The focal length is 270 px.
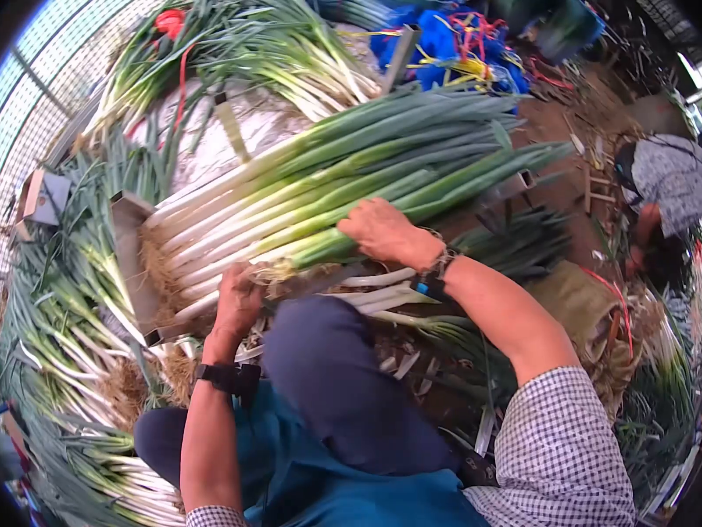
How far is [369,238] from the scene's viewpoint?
405 millimetres

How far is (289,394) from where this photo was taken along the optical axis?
0.859 feet

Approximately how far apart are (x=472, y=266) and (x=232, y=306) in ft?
1.114

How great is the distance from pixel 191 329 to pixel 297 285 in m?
0.235

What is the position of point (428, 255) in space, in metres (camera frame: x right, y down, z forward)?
(0.104, -0.011, 0.353)

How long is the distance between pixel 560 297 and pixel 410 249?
0.627 m

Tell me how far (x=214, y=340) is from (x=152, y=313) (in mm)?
162

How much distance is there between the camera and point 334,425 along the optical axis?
0.897ft

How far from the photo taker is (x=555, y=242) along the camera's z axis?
0.830m

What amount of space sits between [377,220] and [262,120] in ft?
2.093

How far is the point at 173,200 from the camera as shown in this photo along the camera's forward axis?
0.508m

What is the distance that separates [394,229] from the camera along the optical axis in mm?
392

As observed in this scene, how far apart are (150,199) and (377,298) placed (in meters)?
0.746

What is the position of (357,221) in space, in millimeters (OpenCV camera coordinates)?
(10, -66, 424)

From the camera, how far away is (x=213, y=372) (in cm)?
30.8

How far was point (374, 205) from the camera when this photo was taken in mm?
434

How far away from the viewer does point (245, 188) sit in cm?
52.2

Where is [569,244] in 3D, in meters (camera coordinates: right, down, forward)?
(0.914, -0.089, 0.857)
